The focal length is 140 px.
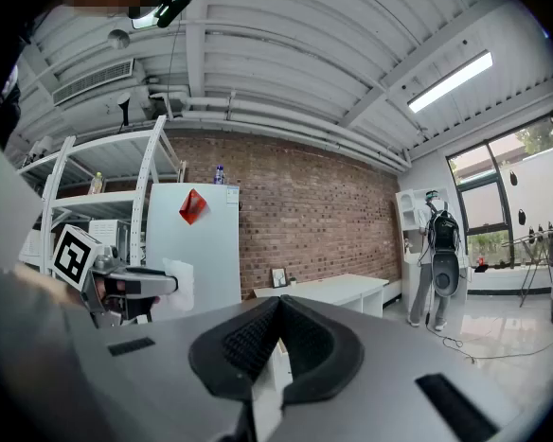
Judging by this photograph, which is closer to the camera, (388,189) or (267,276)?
(267,276)

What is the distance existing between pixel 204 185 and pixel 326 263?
55.38 inches

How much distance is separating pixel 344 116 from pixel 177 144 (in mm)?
2041

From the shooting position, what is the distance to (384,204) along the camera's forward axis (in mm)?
2027

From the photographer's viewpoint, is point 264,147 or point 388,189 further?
point 388,189

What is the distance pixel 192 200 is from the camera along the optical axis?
673mm

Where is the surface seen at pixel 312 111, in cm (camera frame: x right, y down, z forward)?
(42.6, -135.6, 150.1)

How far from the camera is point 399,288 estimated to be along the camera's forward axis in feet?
6.137

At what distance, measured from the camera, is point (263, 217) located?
4.550 feet

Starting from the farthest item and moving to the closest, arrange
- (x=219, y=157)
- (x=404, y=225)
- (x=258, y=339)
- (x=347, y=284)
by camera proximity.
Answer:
1. (x=404, y=225)
2. (x=219, y=157)
3. (x=347, y=284)
4. (x=258, y=339)

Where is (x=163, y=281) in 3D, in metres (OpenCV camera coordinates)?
(-0.164, 0.085, 0.166)

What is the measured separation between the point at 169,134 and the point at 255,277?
1743 millimetres

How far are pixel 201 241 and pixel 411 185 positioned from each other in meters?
3.323

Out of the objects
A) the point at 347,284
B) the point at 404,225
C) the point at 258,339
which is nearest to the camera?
the point at 258,339

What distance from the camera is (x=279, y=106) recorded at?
1.388 meters

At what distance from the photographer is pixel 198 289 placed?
0.607 m

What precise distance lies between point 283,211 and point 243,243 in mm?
513

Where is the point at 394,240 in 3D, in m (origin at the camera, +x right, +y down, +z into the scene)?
(1.974, 0.317, 1.975)

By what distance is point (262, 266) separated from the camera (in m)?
1.303

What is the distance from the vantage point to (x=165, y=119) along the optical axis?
0.679 m

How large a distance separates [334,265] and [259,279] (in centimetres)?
87.6

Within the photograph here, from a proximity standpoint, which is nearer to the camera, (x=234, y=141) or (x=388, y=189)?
(x=234, y=141)

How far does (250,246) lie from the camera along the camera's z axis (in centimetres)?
130.0
